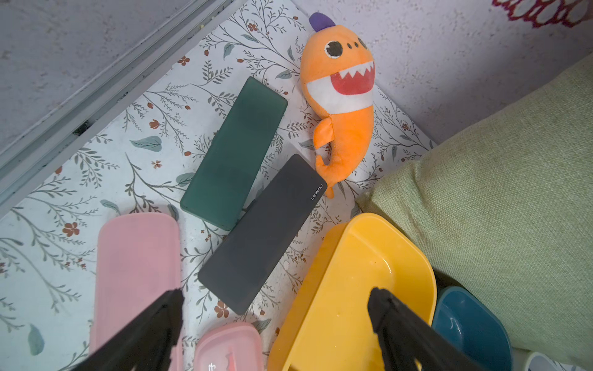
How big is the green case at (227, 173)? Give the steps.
Actual size ~ 18.9 cm
Edges: (204, 219), (272, 90)
Size in the image = sqrt((272 - 204)**2 + (219 - 90)**2) = 146 px
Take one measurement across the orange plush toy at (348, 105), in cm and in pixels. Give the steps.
Actual size ~ 8.7 cm
Edges: (310, 105), (372, 106)
Size in the image = sqrt((372 - 310)**2 + (106 - 105)**2) = 62 px
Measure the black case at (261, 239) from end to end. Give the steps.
Actual size ~ 19.0 cm
Edges: (218, 297), (314, 171)
Size in the image = sqrt((314 - 218)**2 + (297 - 171)**2) = 158 px
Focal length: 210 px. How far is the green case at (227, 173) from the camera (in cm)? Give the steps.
Depth = focal length * actual size / size in the image = 210 * 18.9 / 146 = 27.2 cm
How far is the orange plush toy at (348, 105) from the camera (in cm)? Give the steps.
Depth = focal length * actual size / size in the image = 210 * 8.7 / 62 = 29.5 cm
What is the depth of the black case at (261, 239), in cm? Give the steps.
Depth = focal length * actual size / size in the image = 210 * 19.0 / 158 = 25.3 cm
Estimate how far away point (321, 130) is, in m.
0.31
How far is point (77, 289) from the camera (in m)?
0.21
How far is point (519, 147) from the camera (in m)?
0.20
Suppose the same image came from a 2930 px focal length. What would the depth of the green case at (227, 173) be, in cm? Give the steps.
Depth = focal length * actual size / size in the image = 2930 * 18.9 / 146 = 379.3 cm
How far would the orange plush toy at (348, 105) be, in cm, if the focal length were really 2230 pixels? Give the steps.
Depth = focal length * actual size / size in the image = 2230 * 8.7 / 62 = 312.9 cm
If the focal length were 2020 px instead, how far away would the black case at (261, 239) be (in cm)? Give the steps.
Depth = focal length * actual size / size in the image = 2020 * 19.0 / 158 = 242.9 cm
